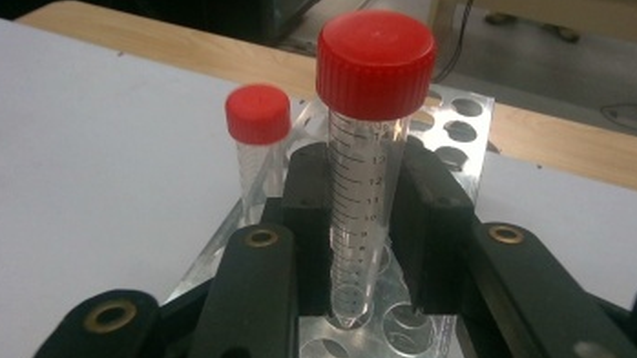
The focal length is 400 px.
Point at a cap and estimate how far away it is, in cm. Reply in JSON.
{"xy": [376, 50], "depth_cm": 6.3}
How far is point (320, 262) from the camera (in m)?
0.080
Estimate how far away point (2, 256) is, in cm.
23.7
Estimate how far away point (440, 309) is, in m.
0.083
